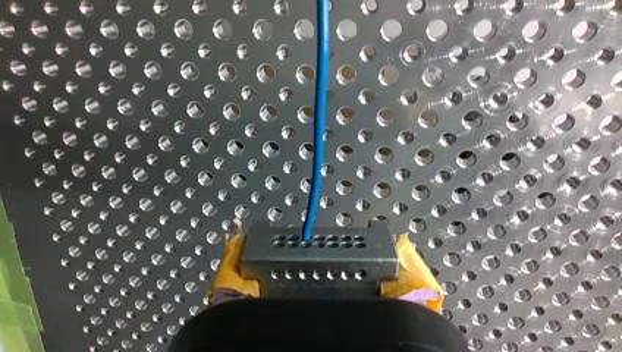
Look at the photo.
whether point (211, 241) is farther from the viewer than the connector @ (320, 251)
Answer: yes
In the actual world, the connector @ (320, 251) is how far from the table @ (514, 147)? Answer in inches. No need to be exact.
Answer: approximately 6in
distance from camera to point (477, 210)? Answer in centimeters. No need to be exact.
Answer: approximately 24cm
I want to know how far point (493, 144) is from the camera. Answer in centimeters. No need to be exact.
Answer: approximately 22cm
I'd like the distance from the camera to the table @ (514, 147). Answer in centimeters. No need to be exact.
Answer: approximately 21cm
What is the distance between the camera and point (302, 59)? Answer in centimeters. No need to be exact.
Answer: approximately 21cm
